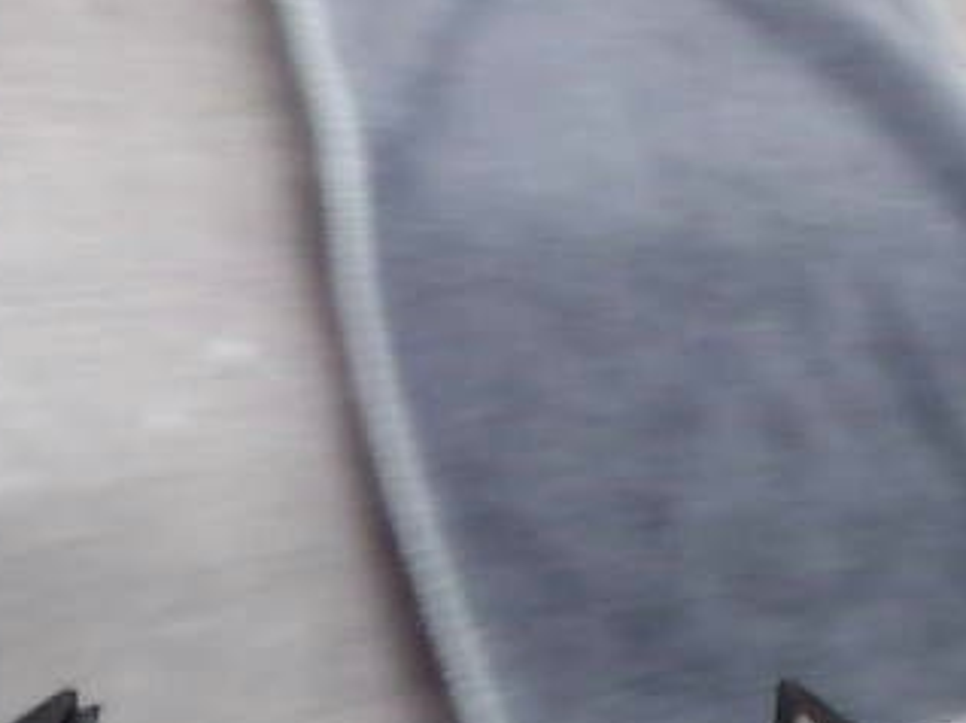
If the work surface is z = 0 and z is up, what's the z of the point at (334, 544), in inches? Approx. 0.0 inches.
